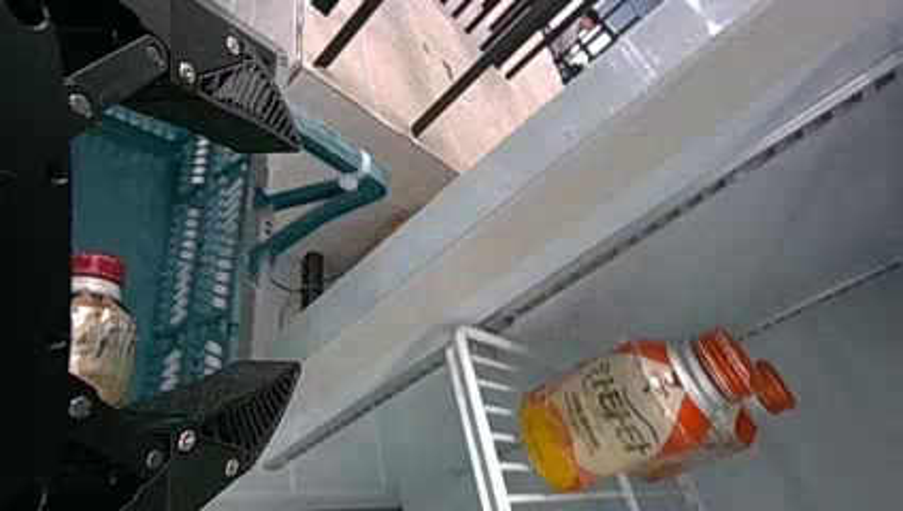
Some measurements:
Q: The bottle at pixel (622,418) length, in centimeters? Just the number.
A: 12.9
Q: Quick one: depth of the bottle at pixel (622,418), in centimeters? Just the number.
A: 24.2
